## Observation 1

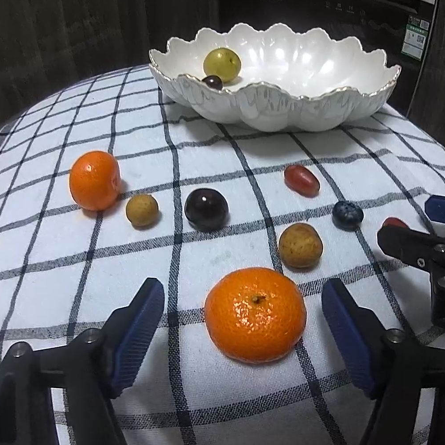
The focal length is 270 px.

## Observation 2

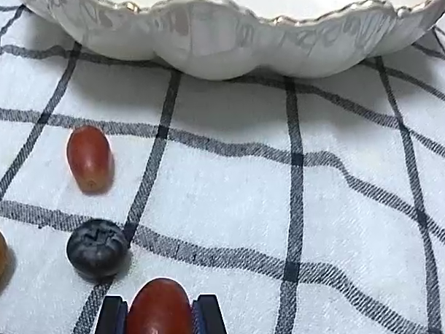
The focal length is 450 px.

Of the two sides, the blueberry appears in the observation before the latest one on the right.
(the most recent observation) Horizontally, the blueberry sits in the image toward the left.
